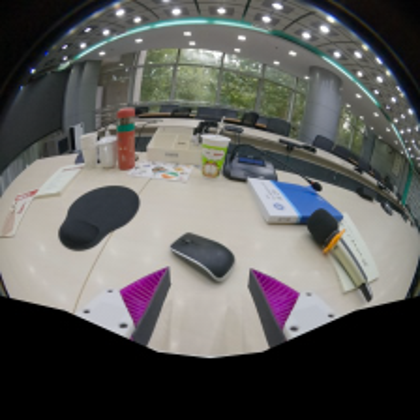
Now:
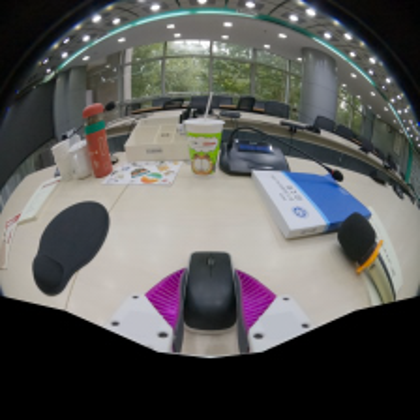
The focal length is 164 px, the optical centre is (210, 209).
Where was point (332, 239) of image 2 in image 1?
[304, 229]
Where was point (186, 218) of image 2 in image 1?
[198, 204]
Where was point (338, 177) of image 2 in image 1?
[317, 187]
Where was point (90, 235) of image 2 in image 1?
[124, 208]
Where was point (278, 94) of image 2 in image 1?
[282, 111]
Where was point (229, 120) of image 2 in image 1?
[233, 135]
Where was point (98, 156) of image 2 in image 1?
[126, 152]
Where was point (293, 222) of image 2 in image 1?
[272, 211]
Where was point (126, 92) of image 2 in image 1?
[135, 94]
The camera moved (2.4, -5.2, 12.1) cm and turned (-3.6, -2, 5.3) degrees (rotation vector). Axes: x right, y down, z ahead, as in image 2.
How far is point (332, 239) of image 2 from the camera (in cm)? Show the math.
Match in image 1: (304, 229)
Lens distortion: too large to triangulate
Estimated depth ~ 24.6 cm
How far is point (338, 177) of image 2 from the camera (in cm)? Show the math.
Match in image 1: (317, 187)
Lens distortion: too large to triangulate
Estimated depth ~ 35.4 cm
